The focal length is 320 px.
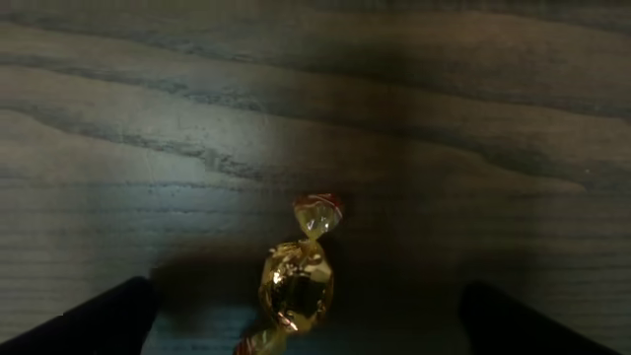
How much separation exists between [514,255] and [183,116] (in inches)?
4.47

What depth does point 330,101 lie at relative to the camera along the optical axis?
9.8 centimetres

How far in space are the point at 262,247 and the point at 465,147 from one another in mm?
71

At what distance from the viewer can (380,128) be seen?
99 millimetres

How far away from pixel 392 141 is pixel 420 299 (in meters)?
0.05

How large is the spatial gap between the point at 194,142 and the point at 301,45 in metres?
0.04

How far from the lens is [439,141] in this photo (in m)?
0.10

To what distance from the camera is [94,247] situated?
0.330 ft

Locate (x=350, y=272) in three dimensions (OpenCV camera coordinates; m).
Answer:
(0.012, 0.030, 0.104)

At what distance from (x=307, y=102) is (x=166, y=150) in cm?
4.5

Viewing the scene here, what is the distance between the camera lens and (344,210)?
10.1 cm

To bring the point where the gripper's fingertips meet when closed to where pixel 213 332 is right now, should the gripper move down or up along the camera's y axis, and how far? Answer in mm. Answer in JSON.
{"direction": "down", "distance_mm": 19}

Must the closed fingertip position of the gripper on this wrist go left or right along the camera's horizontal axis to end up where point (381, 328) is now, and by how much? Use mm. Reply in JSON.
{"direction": "right", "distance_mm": 22}

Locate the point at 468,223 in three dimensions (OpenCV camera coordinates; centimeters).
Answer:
(5.0, 1.4, 10.3)

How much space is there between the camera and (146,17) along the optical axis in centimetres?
9.4

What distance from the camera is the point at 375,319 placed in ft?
0.35

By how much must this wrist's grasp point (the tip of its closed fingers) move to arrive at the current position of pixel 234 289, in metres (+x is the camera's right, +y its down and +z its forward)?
(-0.026, 0.004, 0.004)

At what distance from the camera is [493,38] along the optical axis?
9.7cm

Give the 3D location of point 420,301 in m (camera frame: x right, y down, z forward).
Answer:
(0.035, 0.039, 0.105)

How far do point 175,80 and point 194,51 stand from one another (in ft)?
0.03

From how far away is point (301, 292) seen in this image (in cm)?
9.0

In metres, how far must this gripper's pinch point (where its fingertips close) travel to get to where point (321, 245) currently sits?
0.01
